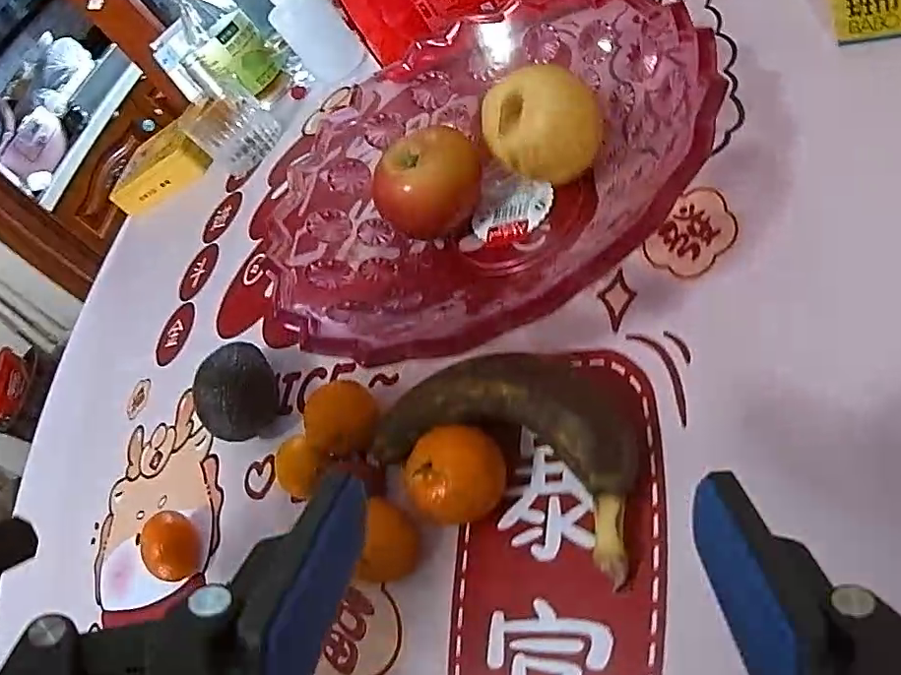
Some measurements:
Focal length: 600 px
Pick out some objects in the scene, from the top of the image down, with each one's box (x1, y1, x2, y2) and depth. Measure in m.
1. clear bottle green label: [194, 19, 284, 96]; 0.574 m
2. yellow pear: [482, 64, 604, 186]; 0.301 m
3. small yellow box: [110, 104, 211, 215]; 0.612 m
4. red apple: [371, 125, 482, 239]; 0.330 m
5. dark avocado: [193, 341, 279, 442]; 0.320 m
6. brown banana: [369, 353, 642, 589]; 0.248 m
7. orange fruit: [302, 381, 379, 458]; 0.291 m
8. orange fruit: [404, 425, 507, 524]; 0.243 m
9. orange fruit: [276, 435, 327, 501]; 0.294 m
10. orange fruit: [354, 497, 420, 583]; 0.249 m
11. orange fruit: [138, 511, 203, 583]; 0.304 m

